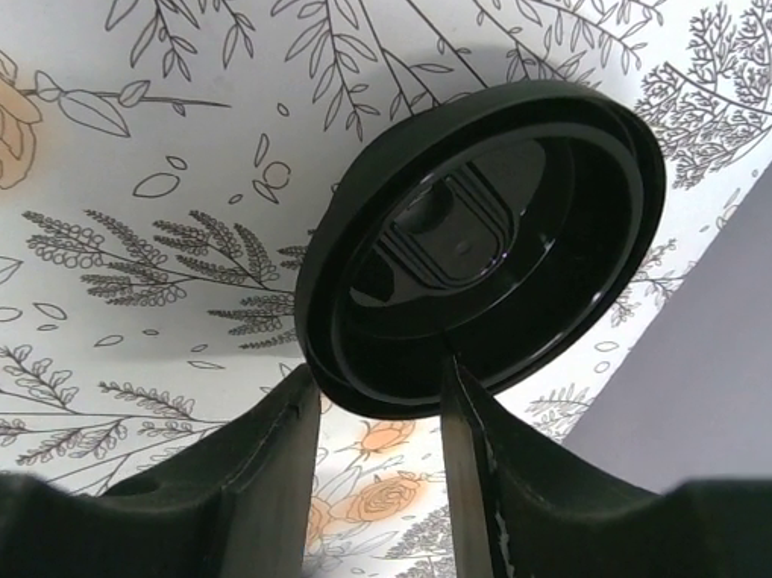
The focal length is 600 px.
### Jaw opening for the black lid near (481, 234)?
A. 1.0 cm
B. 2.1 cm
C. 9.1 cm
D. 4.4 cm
C

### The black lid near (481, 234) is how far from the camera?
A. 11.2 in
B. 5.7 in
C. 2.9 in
B

